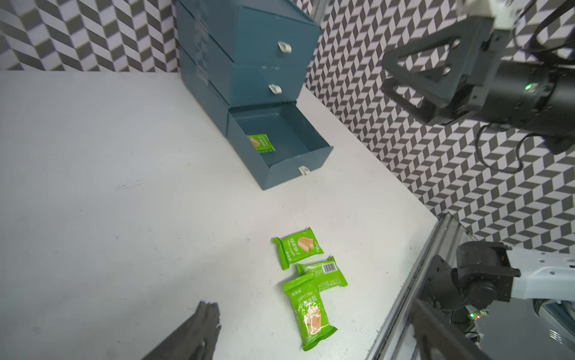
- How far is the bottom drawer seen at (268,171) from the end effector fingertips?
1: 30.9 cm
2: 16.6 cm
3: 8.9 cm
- 1
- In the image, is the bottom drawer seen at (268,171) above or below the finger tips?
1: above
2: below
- 1
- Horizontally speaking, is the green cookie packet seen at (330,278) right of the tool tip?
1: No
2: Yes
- 2
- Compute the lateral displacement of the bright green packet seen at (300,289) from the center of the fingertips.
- left 0.5 cm
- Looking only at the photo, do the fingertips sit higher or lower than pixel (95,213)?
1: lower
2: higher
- 1
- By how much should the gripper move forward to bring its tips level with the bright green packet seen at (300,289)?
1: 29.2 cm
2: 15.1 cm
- 2
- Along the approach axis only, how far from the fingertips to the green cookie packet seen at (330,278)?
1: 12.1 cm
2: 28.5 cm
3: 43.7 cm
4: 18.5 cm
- 4
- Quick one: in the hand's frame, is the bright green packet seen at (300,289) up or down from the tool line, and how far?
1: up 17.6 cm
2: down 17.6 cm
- 2
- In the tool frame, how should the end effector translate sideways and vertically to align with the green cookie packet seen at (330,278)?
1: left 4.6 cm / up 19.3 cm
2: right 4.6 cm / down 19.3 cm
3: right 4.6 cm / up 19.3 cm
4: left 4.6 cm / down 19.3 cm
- 2
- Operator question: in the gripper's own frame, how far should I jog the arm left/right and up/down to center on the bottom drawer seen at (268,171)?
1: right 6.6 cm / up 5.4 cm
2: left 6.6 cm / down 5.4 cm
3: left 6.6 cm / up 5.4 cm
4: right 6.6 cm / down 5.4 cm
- 2
